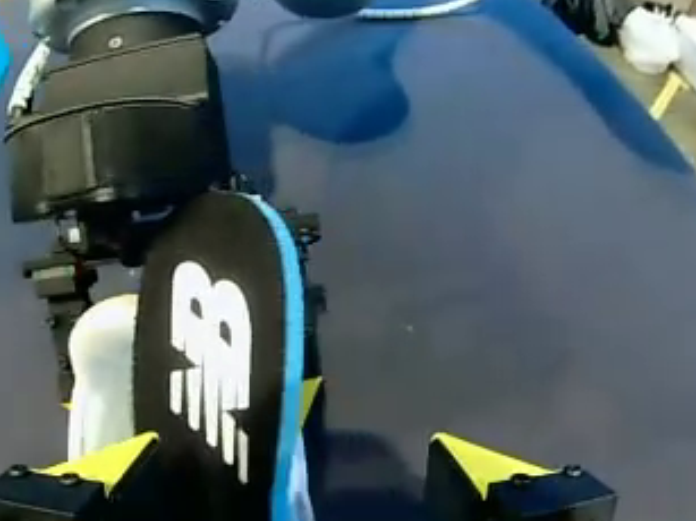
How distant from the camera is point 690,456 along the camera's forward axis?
0.22 metres

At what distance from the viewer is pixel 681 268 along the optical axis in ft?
0.95

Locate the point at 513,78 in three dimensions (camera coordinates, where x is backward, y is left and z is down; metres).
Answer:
(-0.397, -0.154, -0.164)

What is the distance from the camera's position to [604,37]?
1.78 metres

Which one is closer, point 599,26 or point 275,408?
point 275,408

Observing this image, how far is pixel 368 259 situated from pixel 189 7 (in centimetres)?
17.8

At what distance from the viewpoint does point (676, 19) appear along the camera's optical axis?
1.68 metres

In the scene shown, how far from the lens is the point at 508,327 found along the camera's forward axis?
0.879ft

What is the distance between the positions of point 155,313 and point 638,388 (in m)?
0.27

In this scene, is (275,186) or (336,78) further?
(336,78)

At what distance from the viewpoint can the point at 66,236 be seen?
19.0 cm

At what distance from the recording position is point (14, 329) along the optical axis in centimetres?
26.2

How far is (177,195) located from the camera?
13.9 cm

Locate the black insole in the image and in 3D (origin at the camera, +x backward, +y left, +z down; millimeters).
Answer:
(214, 474), at (-118, 35, 59)

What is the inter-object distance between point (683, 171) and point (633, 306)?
0.17 metres

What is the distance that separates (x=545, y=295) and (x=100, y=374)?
0.25m

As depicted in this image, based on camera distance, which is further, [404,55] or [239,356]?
[404,55]

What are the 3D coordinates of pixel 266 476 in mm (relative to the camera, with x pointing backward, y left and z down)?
(-109, 19, 54)
